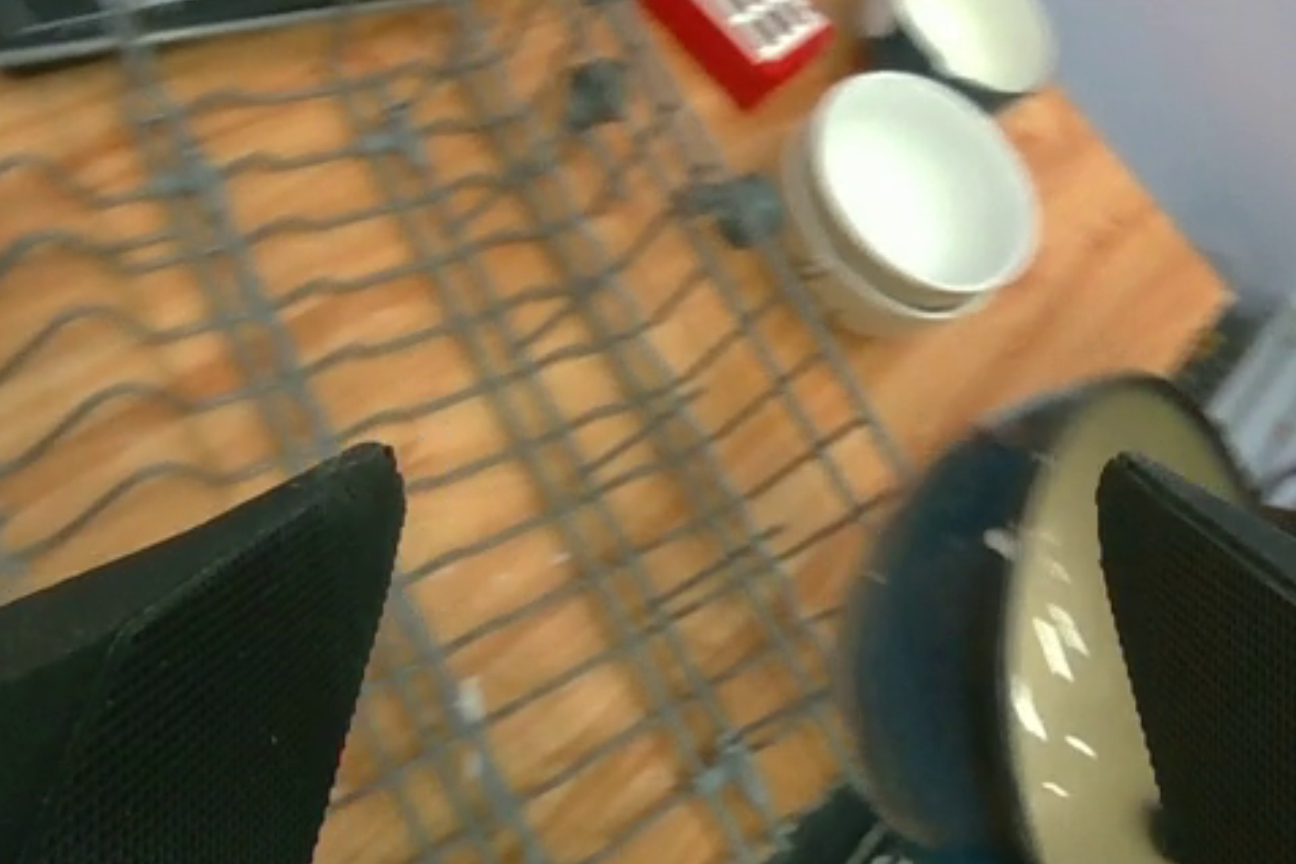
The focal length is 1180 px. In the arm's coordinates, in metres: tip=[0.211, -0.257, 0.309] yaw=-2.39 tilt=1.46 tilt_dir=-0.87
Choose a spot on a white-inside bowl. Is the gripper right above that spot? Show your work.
White-inside bowl: at (925, 180)
Going straight down, the gripper lands at: (322, 818)
Gap right in the image ≈ 0.200 m
Gap up in the image ≈ 0.289 m
Image right, in the arm's axes = (cos(yaw), sin(yaw)) = (cos(-2.39), sin(-2.39)) = (-0.731, -0.683)
Image up, in the arm's axes = (-sin(yaw), cos(yaw)) = (0.683, -0.731)
Move = gap right × image right + gap up × image up = 0.200 × (-0.731, -0.683) + 0.289 × (0.683, -0.731) = (0.051, -0.348) m
Target = tip + move = (0.211, -0.257) + (0.051, -0.348) = (0.262, -0.605) m
Distance to move = √(0.051² + (-0.348)²) = 0.352 m
Lined up (within 0.02 m)? 0.352 ≥ 0.02, so no
